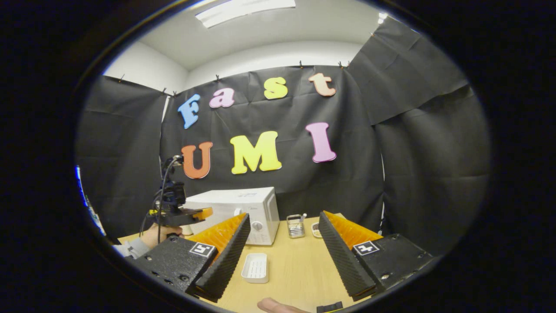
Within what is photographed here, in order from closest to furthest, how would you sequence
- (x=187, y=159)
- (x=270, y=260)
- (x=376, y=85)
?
1. (x=270, y=260)
2. (x=376, y=85)
3. (x=187, y=159)

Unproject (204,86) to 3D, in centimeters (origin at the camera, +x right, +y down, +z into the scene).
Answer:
(-74.7, -82.7, 105.0)

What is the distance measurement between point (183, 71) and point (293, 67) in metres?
1.99

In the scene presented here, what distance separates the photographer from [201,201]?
53.4 cm

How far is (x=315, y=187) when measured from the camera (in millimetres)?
880

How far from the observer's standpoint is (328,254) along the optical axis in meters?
0.37

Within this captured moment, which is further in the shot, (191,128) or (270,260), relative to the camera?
(191,128)

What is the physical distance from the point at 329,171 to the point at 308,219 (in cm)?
37.4

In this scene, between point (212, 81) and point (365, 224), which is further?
point (212, 81)

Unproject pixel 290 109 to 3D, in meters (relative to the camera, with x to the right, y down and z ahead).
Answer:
(0.080, -0.424, 0.976)

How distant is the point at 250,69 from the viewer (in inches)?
46.75

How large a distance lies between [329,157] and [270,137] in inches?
17.22

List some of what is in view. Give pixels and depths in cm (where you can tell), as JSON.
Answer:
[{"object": "white tray", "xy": [255, 268]}, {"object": "microwave oven", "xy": [243, 208], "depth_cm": 50.0}]

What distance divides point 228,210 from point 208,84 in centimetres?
130.7

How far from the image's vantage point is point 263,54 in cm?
131.0

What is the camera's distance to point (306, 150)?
910 mm

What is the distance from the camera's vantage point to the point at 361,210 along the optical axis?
2.626 ft

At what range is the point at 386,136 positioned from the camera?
0.70 meters
